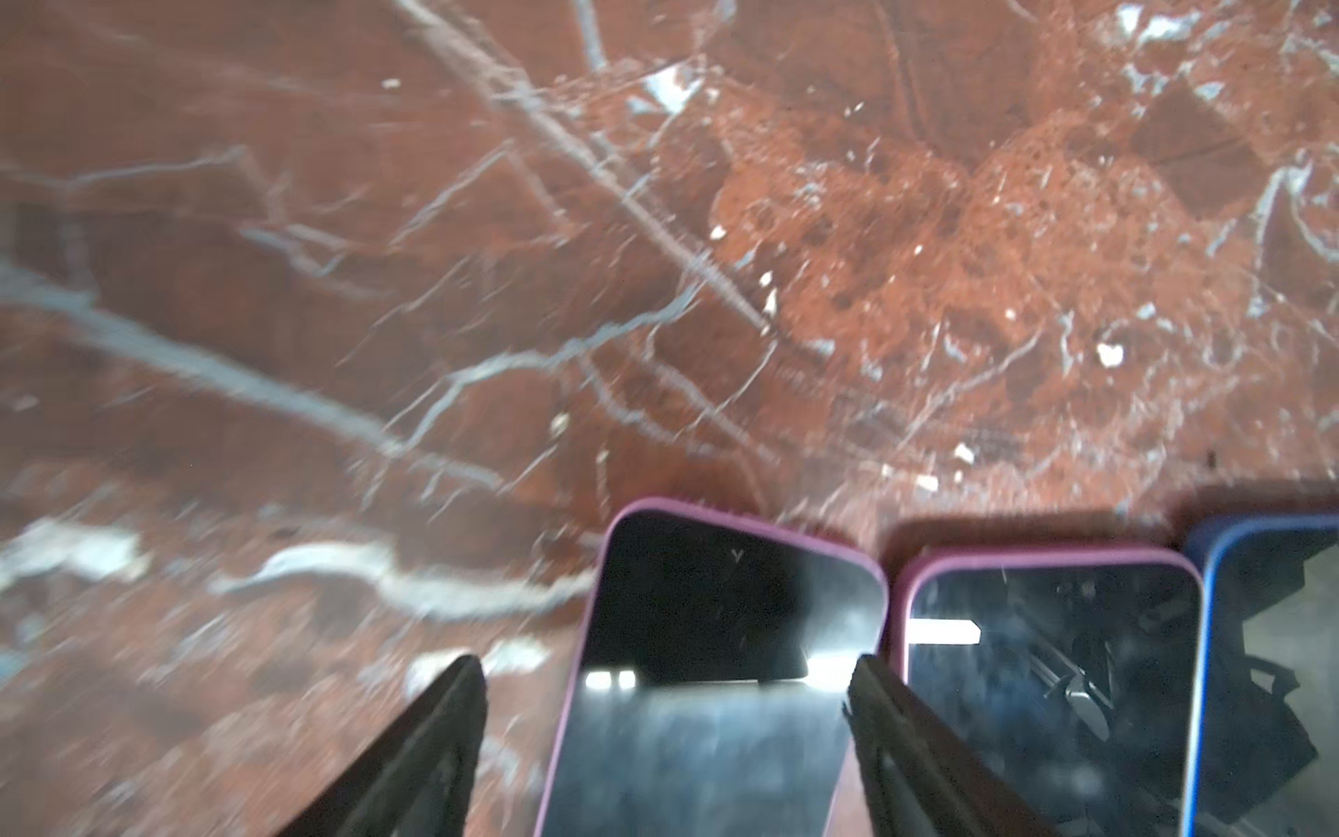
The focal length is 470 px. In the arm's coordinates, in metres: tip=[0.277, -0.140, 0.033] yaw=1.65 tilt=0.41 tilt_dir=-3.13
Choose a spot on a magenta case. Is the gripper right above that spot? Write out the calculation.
Magenta case: at (653, 503)
Where the gripper would land: (665, 629)
Error right in the picture ≈ -0.003 m
Error up in the picture ≈ 0.028 m
Picture right, in the arm's axes = (cos(yaw), sin(yaw)) = (cos(1.65), sin(1.65)) = (-0.079, 0.997)
Picture up, in the arm's axes = (-sin(yaw), cos(yaw)) = (-0.997, -0.079)
Move = error right * picture right + error up * picture up = -0.003 * (-0.079, 0.997) + 0.028 * (-0.997, -0.079) = (-0.028, -0.005) m
Goal = tip + move = (0.277, -0.140) + (-0.028, -0.005) = (0.249, -0.145) m
Distance to move = sqrt((-0.028)^2 + (-0.005)^2) = 0.028 m
Lined up (within 0.02 m)? 0.028 >= 0.02, so no
